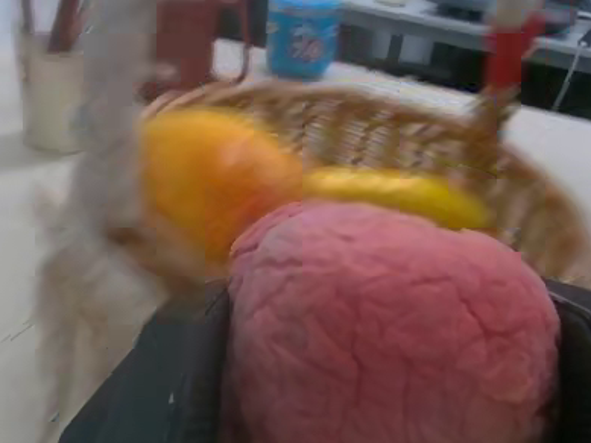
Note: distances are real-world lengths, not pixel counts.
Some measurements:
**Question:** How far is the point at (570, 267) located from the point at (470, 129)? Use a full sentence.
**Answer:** The actual distance between the point at (570, 267) and the point at (470, 129) is close to 0.093 meters.

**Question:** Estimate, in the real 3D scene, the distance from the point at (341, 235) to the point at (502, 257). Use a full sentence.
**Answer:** The distance from the point at (341, 235) to the point at (502, 257) is 0.022 meters.

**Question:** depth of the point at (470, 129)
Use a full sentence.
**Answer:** The point at (470, 129) lies at roughly 0.290 meters from the camera.

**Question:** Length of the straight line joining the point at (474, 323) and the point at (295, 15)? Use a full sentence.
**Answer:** The estimated distance from the point at (295, 15) to the point at (474, 323) is 0.642 meters.

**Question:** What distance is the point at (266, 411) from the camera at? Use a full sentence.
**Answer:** Along the camera's viewing axis, the point at (266, 411) is 0.077 meters out.

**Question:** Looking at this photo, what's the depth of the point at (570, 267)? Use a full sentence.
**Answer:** The distance between the camera and the point at (570, 267) comes out to 0.223 meters.

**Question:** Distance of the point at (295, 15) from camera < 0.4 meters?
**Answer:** no

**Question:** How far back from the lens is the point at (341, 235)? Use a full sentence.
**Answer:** The point at (341, 235) sits 0.081 meters from the camera.

